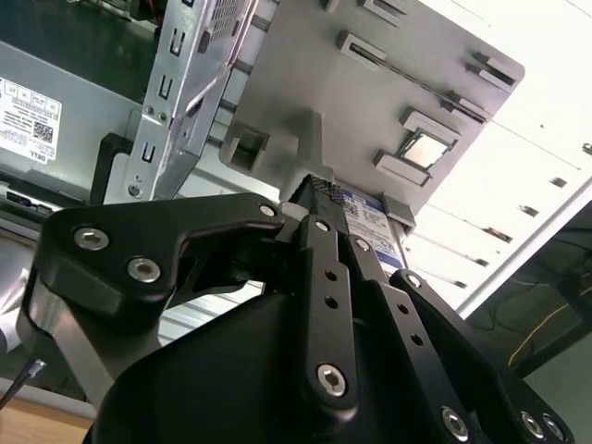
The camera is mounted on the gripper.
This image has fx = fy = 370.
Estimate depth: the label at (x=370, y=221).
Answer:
about 334 mm
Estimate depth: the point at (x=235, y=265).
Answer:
about 110 mm
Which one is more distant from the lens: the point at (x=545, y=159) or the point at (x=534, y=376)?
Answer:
the point at (x=534, y=376)
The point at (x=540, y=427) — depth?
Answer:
about 77 mm
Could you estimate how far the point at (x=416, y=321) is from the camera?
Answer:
about 92 mm
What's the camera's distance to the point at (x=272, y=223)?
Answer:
about 112 mm
